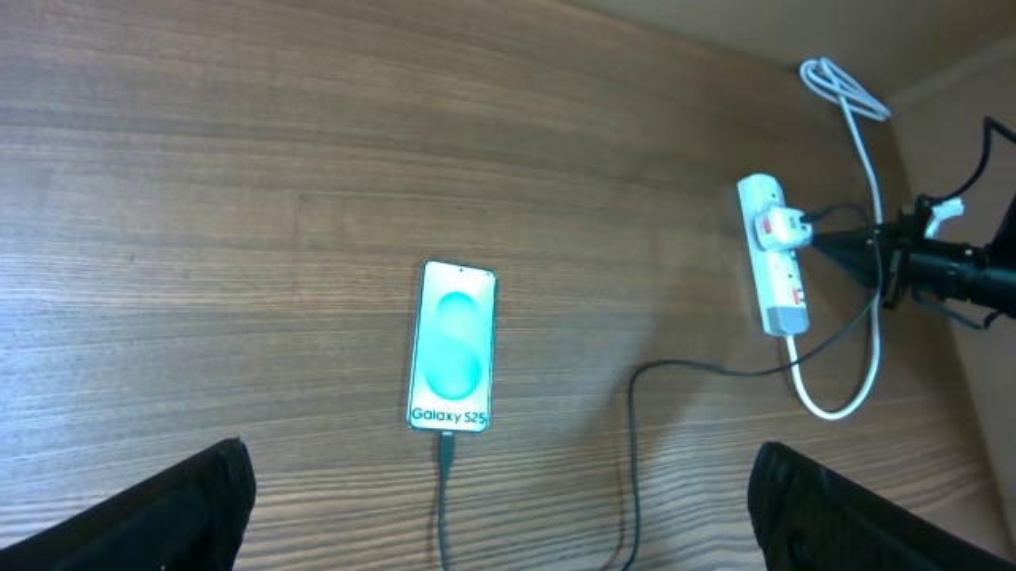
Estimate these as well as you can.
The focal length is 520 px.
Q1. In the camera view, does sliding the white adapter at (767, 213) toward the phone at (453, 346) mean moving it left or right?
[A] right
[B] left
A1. [B]

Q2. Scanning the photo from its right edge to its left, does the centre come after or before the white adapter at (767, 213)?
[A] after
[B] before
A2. [A]

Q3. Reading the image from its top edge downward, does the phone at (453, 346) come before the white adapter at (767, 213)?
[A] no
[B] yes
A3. [A]

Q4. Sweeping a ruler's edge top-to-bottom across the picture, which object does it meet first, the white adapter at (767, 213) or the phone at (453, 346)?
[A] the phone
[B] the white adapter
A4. [B]

